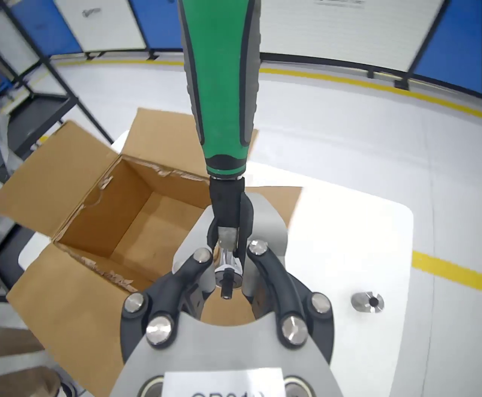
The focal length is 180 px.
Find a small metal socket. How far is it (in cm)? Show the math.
Position in the image: (367, 302)
Endpoints: (351, 302), (383, 302)
Span in the image = 383 - 351 = 32 px
True span ~ 5.8 cm
Depth = focal length * true span / span in the image = 180 * 5.8 / 32 = 32.6 cm
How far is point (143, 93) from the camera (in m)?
1.891
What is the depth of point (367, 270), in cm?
38.8
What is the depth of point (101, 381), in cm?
21.6
